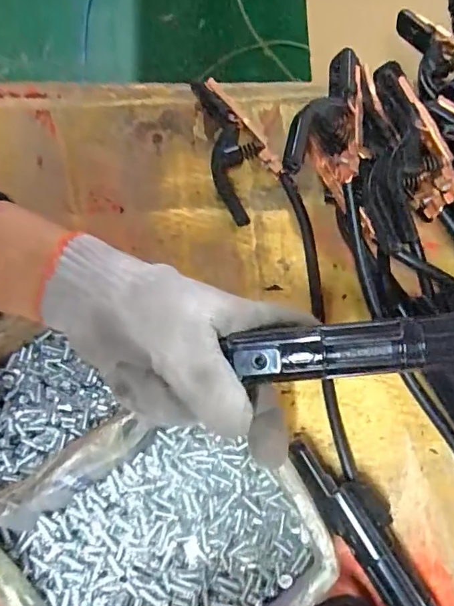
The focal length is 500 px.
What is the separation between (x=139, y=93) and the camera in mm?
428

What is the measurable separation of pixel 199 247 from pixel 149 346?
0.15 metres

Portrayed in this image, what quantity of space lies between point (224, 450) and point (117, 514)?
7.7 centimetres

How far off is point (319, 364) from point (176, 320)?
3.17 inches

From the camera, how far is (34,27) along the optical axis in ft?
4.14

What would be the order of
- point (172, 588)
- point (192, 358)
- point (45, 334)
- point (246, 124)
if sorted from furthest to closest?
point (246, 124) → point (45, 334) → point (172, 588) → point (192, 358)

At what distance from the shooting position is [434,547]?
0.34m

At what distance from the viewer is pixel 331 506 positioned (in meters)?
0.33

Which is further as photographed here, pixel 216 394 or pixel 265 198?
pixel 265 198

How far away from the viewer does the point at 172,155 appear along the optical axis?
41.6 centimetres

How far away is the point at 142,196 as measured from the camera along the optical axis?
41.3cm

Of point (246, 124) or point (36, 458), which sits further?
point (246, 124)

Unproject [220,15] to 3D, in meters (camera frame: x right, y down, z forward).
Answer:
(-0.010, -0.722, 1.299)

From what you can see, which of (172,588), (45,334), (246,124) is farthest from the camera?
(246,124)

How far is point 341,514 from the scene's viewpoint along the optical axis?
32.8 centimetres

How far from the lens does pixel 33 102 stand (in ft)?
1.40

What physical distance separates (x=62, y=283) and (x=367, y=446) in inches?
9.34

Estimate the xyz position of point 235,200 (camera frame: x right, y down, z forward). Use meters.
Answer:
(0.009, -0.081, 0.407)

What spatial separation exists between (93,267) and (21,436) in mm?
136

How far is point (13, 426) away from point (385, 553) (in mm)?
258

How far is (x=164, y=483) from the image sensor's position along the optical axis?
1.088 feet

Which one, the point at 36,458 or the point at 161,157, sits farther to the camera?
the point at 161,157

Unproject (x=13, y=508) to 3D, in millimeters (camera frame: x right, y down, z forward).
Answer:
(-123, 120, 311)
